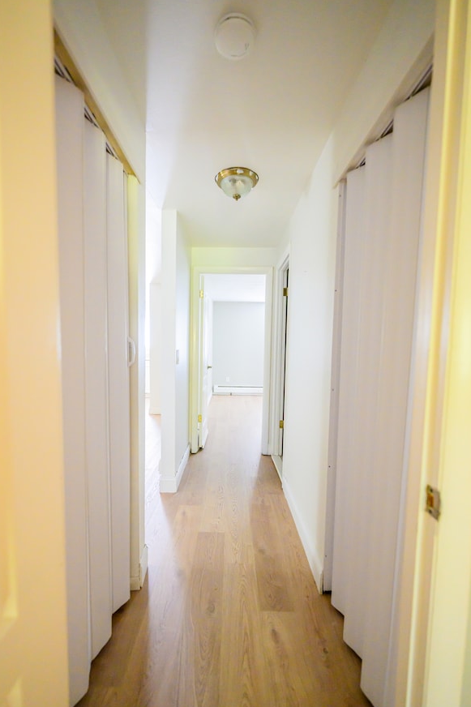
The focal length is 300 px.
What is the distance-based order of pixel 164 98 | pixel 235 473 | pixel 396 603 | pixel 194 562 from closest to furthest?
pixel 396 603
pixel 164 98
pixel 194 562
pixel 235 473

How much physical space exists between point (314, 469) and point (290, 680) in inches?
35.3

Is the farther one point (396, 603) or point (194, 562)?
point (194, 562)

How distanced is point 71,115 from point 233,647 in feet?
6.75

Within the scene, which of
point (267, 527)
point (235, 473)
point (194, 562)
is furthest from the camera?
point (235, 473)

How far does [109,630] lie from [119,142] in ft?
6.72

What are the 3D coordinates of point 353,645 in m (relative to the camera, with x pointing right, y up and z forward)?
(0.49, -1.23, 1.21)

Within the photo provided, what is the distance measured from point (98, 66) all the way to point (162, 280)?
5.31ft

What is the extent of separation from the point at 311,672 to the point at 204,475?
1.93m

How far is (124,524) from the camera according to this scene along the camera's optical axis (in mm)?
1369

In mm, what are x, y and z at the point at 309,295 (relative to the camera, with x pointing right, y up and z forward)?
(489, 374, 2025)

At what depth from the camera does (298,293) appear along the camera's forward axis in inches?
92.5

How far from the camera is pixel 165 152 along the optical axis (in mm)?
1810

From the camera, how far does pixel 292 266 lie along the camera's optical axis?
258 centimetres

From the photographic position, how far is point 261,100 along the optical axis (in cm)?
139

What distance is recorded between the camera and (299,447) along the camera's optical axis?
219 cm

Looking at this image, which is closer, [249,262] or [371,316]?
[371,316]

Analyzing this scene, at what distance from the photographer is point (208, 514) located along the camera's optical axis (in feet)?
7.44

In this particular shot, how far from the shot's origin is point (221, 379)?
7705 millimetres

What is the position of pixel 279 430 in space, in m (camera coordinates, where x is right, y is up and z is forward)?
(0.51, -0.91, 3.50)

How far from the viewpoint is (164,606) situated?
141 cm

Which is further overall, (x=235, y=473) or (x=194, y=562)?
(x=235, y=473)

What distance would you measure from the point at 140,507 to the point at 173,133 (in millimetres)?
1981
